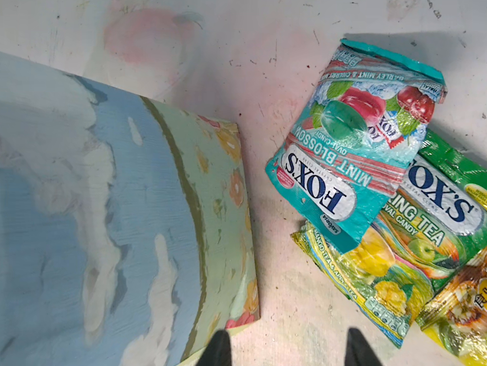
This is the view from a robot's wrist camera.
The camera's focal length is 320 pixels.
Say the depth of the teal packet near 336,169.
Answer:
28.7 cm from the camera.
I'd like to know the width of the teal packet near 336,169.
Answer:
My estimate is 11.1 cm.
